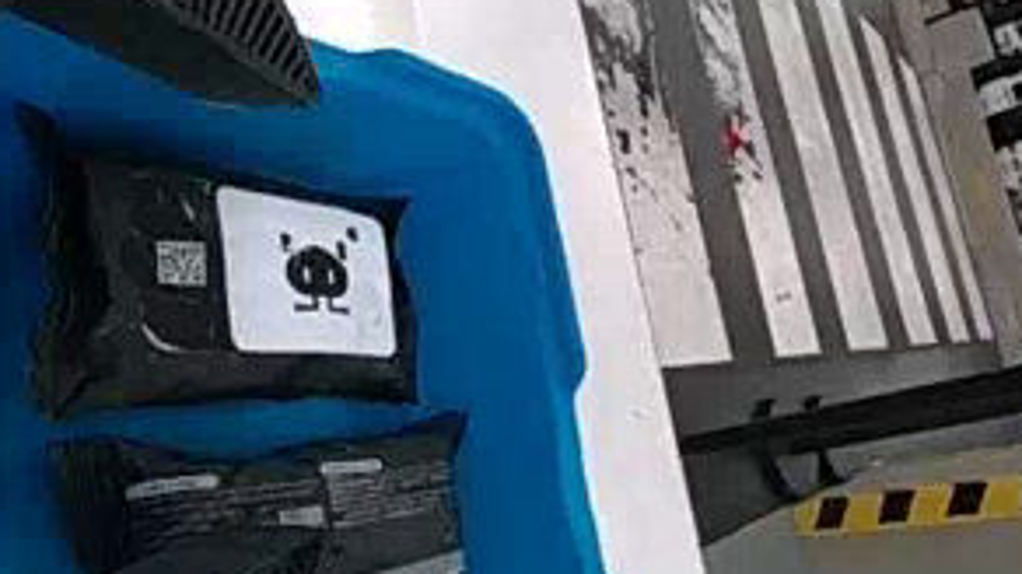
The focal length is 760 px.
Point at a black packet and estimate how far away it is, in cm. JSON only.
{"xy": [232, 292], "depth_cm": 23.0}
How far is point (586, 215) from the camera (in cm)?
47.0
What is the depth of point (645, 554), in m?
0.427
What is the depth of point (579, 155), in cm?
48.2
